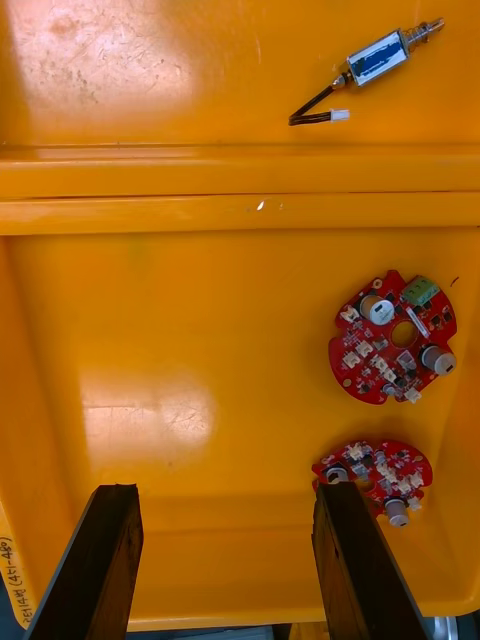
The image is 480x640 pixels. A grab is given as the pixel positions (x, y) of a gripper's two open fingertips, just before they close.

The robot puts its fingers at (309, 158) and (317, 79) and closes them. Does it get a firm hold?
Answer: Yes

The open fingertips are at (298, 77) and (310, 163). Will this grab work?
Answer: Yes

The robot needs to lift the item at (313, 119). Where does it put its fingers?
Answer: [[309, 92], [309, 147]]

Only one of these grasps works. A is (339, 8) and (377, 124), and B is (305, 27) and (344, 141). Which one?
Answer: A

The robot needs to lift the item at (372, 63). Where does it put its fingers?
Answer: [[348, 30], [373, 103]]

